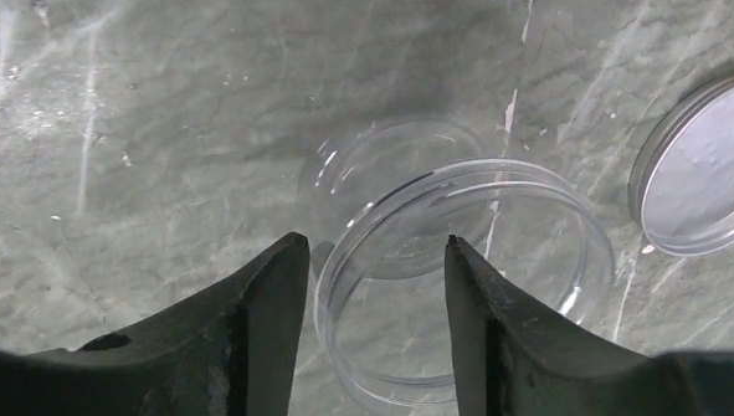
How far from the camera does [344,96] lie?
166 millimetres

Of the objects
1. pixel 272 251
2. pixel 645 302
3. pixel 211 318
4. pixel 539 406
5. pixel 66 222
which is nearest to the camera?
pixel 539 406

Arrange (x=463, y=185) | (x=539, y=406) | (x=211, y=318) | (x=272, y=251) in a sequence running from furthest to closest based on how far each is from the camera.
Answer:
(x=463, y=185)
(x=272, y=251)
(x=211, y=318)
(x=539, y=406)

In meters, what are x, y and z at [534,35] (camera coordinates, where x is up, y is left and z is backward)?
(0.056, -0.055, -0.168)

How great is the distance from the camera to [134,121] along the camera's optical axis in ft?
0.513

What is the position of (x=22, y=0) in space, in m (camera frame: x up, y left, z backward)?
(0.051, 0.085, -0.133)

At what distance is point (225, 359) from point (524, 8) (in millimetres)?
137

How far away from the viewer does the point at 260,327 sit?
3.95 inches

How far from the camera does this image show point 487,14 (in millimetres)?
161

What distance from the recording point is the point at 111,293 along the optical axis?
0.618ft

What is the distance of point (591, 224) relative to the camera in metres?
0.223

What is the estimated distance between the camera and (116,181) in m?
0.166

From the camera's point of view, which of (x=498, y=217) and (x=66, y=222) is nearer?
(x=66, y=222)

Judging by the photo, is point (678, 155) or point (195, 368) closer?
point (195, 368)

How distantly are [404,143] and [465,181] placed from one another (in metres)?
0.030

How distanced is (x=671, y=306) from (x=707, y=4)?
161 millimetres

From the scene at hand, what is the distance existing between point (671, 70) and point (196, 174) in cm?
17.1

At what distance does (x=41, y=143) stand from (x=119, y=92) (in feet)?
0.088

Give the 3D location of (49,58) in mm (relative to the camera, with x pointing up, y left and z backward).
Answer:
(39, 83, -142)

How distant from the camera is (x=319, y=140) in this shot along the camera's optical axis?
17.3 centimetres

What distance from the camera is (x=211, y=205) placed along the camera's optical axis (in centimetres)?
17.8

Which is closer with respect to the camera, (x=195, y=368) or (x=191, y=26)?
(x=195, y=368)

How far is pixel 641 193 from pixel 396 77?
123mm
